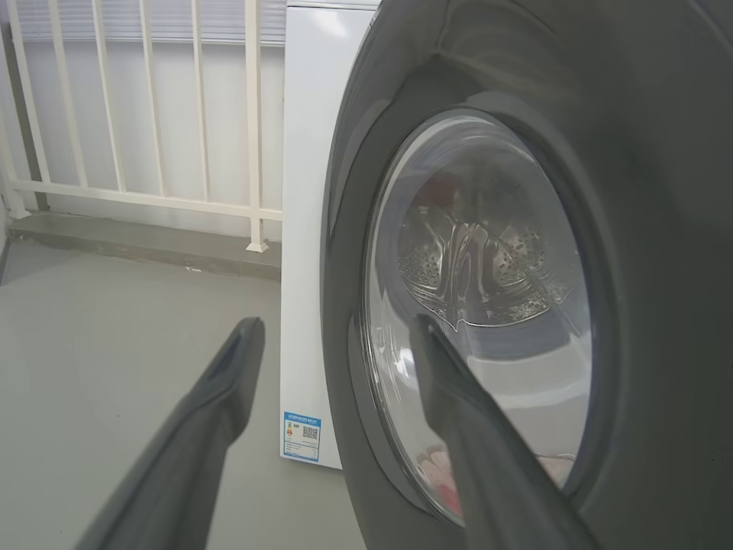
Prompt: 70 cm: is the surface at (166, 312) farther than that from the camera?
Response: yes

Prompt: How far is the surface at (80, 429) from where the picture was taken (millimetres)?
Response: Maybe 745 mm.

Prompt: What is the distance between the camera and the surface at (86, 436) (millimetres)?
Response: 732 mm.

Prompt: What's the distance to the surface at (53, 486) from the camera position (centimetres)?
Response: That's 61.5 cm.

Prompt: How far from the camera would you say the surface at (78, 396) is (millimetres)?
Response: It's about 834 mm away.

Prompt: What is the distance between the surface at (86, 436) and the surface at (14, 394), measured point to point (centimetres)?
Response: Roughly 27.9 cm in a straight line.

